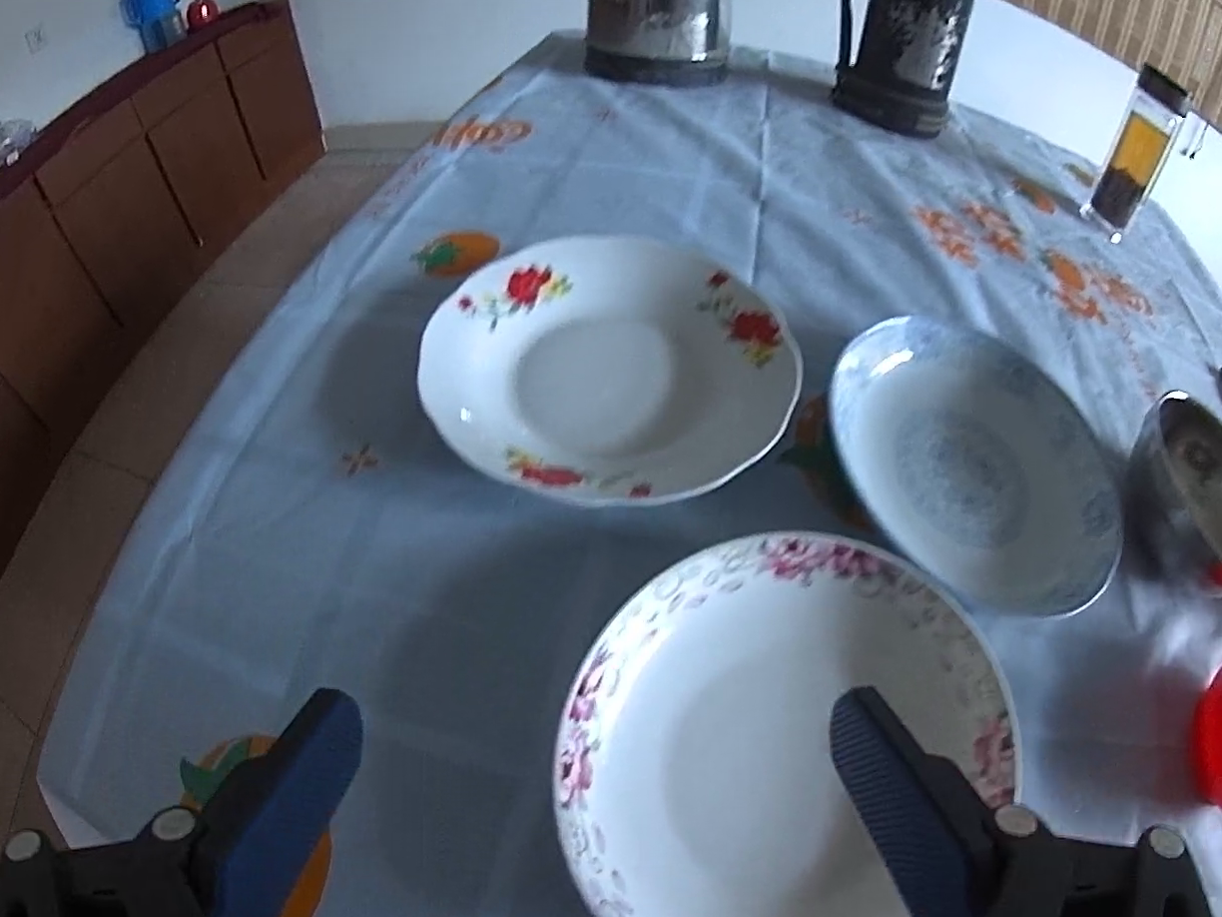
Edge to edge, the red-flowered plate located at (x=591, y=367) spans 178 mm.
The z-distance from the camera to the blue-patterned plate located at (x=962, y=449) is 278 mm.
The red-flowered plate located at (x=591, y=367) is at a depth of 302 mm.
